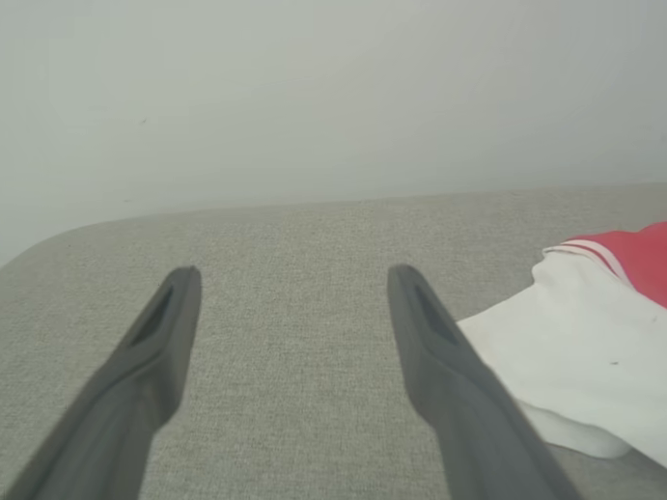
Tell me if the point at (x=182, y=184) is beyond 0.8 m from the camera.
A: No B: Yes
A
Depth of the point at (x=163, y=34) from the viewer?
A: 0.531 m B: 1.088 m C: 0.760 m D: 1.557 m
A
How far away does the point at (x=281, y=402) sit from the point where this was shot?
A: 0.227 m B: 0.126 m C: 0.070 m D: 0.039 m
A
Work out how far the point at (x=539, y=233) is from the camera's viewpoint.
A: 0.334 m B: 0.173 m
A
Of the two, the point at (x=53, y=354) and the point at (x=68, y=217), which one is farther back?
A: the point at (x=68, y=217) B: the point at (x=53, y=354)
A
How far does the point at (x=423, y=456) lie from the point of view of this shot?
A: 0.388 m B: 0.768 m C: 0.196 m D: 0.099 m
C
